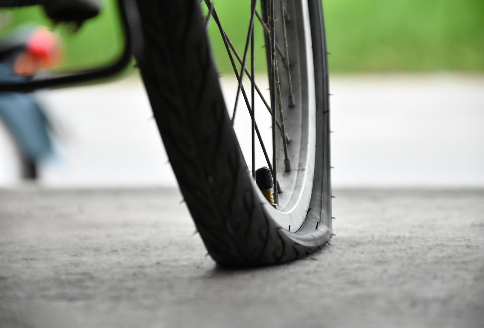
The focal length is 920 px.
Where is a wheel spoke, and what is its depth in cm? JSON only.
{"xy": [281, 118], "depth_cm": 76.2}
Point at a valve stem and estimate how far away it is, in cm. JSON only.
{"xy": [266, 183], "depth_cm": 71.7}
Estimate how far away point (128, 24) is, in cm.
51.8
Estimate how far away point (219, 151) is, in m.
0.625
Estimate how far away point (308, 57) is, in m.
0.808
